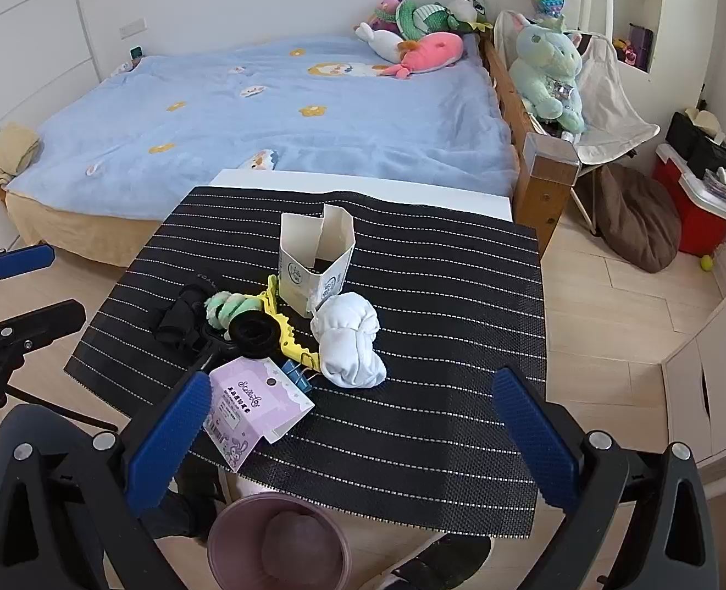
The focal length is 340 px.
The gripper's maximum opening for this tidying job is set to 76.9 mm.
The striped mat near <405, 303> is it farther from camera than pixel <423, 100>? (yes/no)
Answer:
No
How far is pixel <149, 257> from the striped mat near <405, 303>? Give it in millimetres. A rough figure will do.
Answer:
290 millimetres
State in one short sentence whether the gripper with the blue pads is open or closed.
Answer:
The gripper is open.
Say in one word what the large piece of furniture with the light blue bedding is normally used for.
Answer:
Sleeping
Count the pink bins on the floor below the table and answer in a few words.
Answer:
One bin
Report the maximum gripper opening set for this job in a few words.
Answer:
76.9 mm
Report the depth value at pixel <194, 487>. Give it in millimetres. A rough figure will do.
Answer:
508 millimetres
